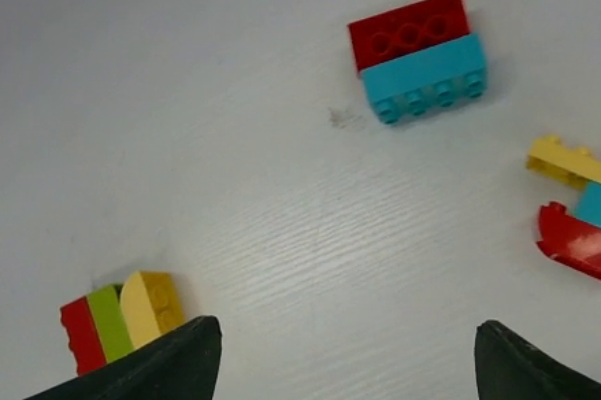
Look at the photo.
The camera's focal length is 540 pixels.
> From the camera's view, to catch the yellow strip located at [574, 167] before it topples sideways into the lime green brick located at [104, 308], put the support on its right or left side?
left
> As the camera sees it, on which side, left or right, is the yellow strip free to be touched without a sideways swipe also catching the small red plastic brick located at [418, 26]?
right
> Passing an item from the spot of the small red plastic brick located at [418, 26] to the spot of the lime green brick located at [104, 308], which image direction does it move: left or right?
left
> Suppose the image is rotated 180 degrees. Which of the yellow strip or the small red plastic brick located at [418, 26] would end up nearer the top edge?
the yellow strip
